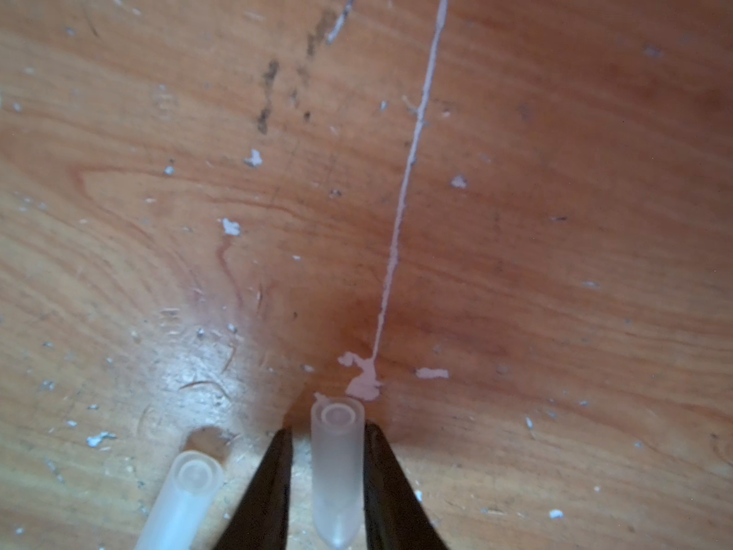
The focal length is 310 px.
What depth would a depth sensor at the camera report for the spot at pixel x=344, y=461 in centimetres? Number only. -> 9.2
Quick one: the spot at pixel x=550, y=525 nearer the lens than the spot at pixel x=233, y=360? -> no
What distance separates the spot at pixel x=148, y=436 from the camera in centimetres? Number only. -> 8.9
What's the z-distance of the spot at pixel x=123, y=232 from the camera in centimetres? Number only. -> 7.6
